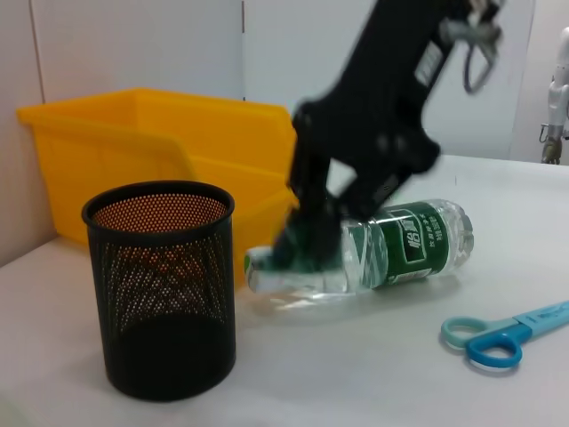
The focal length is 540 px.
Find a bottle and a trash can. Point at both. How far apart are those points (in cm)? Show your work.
Bottle: pixel (421, 239), depth: about 40.3 cm
Trash can: pixel (161, 242), depth: about 27.5 cm
Gap across the image: about 16.6 cm
Depth gap = 40.3 - 27.5 = 12.8 cm
Distance = sqrt(gap across the image^2 + depth gap^2) = sqrt(16.6^2 + 12.8^2) = 21.0 cm
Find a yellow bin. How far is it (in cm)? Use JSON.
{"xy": [101, 142], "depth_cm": 42.1}
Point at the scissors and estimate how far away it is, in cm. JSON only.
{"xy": [507, 334], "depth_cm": 35.4}
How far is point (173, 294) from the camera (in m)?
0.292
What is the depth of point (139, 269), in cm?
28.3
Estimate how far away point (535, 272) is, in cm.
45.1
